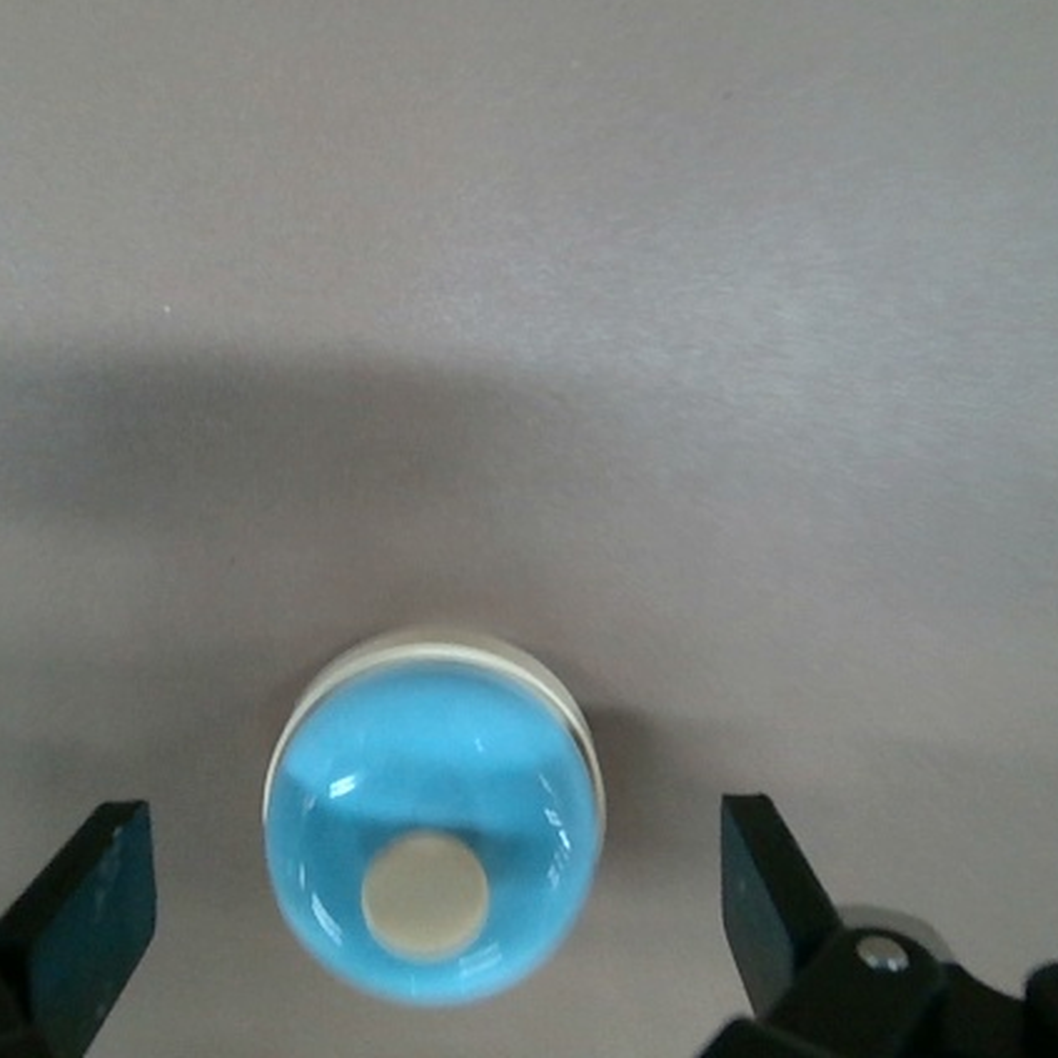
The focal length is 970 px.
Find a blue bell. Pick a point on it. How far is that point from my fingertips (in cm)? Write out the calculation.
Where the fingertips would meet: at (436, 814), depth ~ 16.4 cm
Blue bell: at (435, 849), depth ~ 15.2 cm
Forward = object depth - fingertip depth = 15.2 - 16.4 = -1.2 cm
Right of the fingertips ~ 0.1 cm
Down from the fingertips ~ 0.1 cm
Total distance = sqrt(forward**2 + right**2 + down**2) = sqrt((-1.2)**2 + 0.1**2 + 0.1**2) = 1.2 cm
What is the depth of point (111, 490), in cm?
18.6
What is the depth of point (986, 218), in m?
0.181
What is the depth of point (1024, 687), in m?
0.188
